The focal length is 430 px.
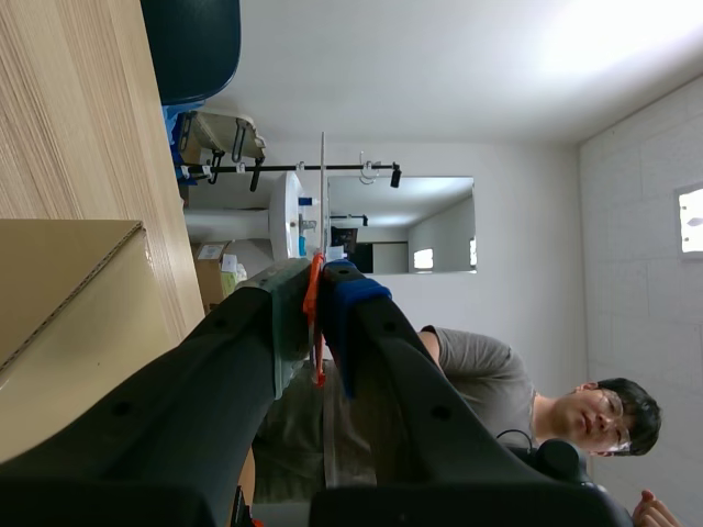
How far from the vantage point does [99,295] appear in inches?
5.19

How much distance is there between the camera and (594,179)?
2391 mm

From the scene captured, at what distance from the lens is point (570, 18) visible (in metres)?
1.380

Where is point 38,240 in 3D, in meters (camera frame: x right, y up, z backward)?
(-0.109, 0.007, -0.145)

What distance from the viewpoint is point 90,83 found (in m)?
0.318

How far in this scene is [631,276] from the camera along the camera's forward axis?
2.128 meters

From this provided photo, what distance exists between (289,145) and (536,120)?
136.4cm

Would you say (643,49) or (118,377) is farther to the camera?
(643,49)

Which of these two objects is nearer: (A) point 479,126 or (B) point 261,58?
(B) point 261,58

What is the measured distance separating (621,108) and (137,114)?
228.4cm

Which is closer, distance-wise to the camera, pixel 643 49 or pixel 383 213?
pixel 643 49

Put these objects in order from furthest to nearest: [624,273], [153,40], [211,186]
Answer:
[211,186] > [624,273] > [153,40]

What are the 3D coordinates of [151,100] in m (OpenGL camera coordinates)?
(-0.208, 0.162, -0.428)

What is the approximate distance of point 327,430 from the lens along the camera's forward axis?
103.6 centimetres

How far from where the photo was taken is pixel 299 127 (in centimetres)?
228.5

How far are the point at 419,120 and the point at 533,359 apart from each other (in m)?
1.508

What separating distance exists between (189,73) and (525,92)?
1.775m

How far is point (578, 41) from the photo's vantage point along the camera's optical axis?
1.504 meters

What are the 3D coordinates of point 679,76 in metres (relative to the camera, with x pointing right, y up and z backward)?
(1.320, 0.760, -1.743)

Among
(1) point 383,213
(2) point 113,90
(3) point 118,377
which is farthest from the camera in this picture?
(1) point 383,213

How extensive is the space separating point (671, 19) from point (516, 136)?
103.9cm

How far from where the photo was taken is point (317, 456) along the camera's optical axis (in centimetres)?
103.5

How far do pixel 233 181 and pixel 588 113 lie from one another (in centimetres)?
189.5
